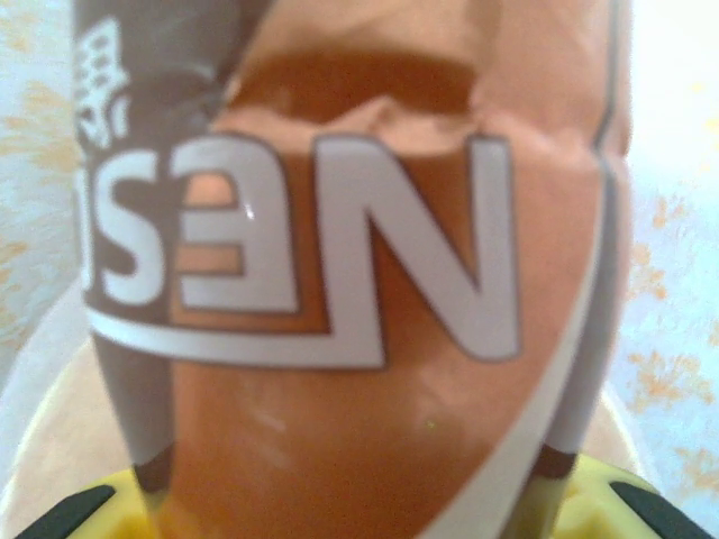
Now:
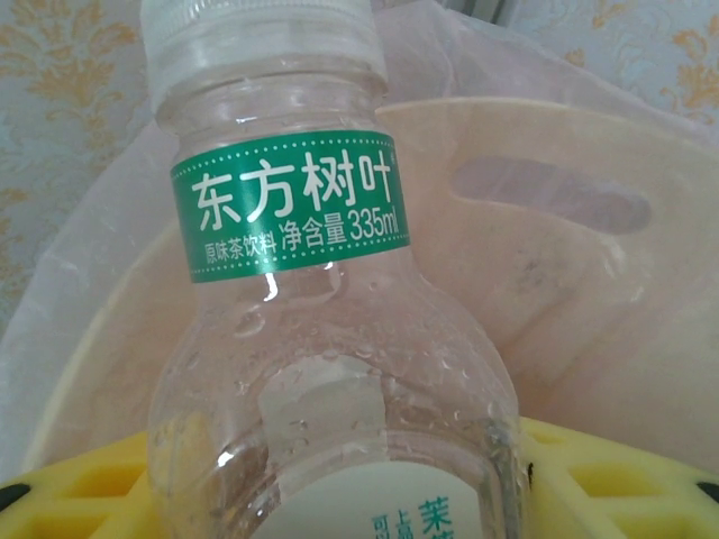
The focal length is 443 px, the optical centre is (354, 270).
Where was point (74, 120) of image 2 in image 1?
out of view
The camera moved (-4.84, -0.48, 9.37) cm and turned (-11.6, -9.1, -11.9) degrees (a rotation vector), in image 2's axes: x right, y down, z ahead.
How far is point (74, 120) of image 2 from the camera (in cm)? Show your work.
In image 1: out of view, so can't triangulate
Estimated depth ~ 20.1 cm
